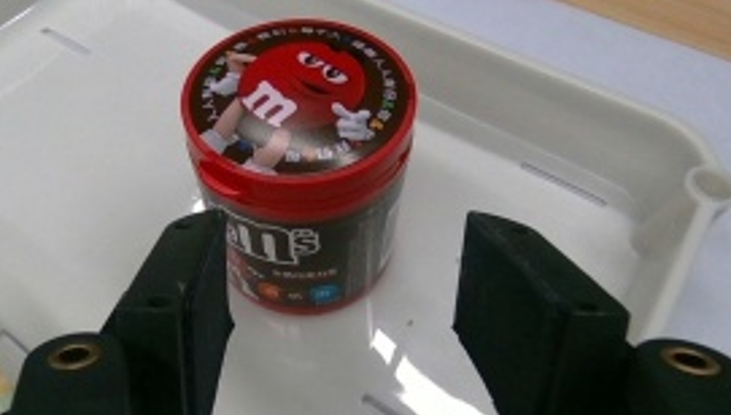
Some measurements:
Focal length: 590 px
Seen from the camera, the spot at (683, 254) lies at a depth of 18.5cm.
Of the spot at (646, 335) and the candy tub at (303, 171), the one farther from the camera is the spot at (646, 335).
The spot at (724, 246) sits 23.4cm from the camera.
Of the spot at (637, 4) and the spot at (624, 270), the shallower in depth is the spot at (624, 270).
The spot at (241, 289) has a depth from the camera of 19.9cm.
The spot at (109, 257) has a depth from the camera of 20.9cm.
